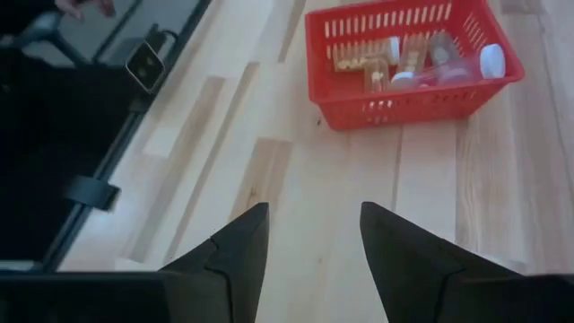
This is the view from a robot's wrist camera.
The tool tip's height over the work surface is 136 mm.
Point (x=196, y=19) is 0 mm above the work surface.
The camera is 242 mm above the work surface.
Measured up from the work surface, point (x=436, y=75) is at 32 mm.
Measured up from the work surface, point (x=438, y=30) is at 22 mm.
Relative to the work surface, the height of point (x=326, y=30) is 40 mm.
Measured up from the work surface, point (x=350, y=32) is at 34 mm.
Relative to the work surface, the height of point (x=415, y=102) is 40 mm.
